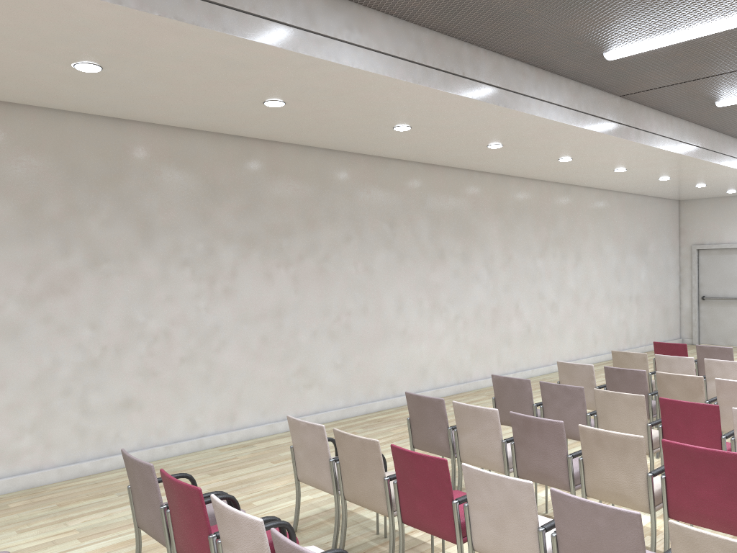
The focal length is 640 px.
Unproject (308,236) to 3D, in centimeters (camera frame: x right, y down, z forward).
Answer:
(-76, -51, 803)

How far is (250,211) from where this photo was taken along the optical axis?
747 cm

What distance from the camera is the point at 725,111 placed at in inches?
338

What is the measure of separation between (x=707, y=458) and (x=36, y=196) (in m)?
5.80

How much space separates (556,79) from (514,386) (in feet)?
10.8

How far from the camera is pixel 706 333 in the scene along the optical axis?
15267mm

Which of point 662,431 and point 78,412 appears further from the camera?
point 78,412

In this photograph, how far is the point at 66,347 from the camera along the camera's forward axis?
6096mm

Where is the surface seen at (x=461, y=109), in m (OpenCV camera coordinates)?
(0.91, -1.64, 6.25)

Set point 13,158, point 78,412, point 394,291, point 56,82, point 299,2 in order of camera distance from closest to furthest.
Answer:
point 299,2 < point 56,82 < point 13,158 < point 78,412 < point 394,291

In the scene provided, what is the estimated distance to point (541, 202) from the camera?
1156cm

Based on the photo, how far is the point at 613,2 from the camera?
4968 mm

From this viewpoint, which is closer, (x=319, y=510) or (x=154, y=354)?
(x=319, y=510)

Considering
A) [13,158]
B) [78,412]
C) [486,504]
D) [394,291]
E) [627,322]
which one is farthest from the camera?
[627,322]

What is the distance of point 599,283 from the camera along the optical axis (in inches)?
511

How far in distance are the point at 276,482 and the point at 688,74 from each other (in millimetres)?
6016

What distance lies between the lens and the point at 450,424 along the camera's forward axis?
7.96m

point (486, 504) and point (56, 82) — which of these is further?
point (56, 82)

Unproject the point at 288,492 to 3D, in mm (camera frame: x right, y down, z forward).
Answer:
(-701, 1896, 5628)

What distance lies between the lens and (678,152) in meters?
8.92

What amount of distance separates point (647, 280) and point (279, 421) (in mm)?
10127

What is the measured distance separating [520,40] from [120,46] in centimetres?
343

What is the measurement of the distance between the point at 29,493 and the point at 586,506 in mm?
4973
